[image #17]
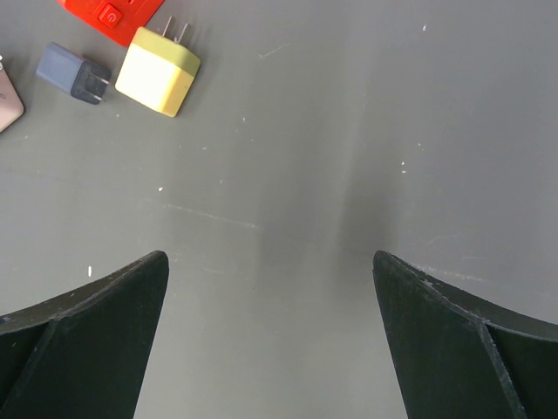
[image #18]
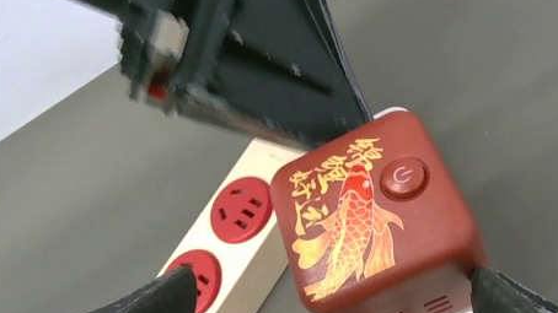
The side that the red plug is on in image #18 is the right.
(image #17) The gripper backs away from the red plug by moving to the right.
